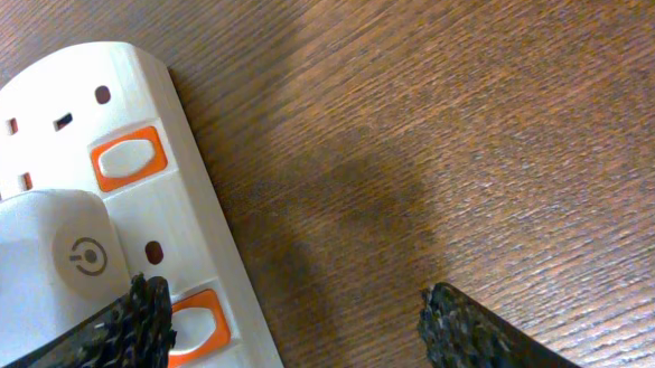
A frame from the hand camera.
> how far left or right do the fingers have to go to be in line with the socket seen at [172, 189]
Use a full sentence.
Compared with the fingertips, the socket seen at [172, 189] sits off to the side by 40 mm left.
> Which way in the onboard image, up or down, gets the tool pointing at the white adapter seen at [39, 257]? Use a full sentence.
Seen from the hand camera, aiming at the white adapter seen at [39, 257] calls for a shift up.
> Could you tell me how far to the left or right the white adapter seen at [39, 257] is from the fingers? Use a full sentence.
The sideways correction needed to align the end effector with the white adapter seen at [39, 257] is 58 mm left.
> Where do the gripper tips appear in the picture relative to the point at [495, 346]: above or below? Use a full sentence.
In the picture, the gripper tips are above the point at [495, 346].
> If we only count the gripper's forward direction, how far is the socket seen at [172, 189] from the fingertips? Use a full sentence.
The approach-axis offset between the TCP and the socket seen at [172, 189] is 25 mm.
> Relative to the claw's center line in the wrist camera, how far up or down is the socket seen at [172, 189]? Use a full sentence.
In the end effector frame, the vertical misalignment between the approach axis and the socket seen at [172, 189] is 19 mm up.
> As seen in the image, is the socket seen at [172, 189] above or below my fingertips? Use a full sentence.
In the image, the socket seen at [172, 189] is above the fingertips.
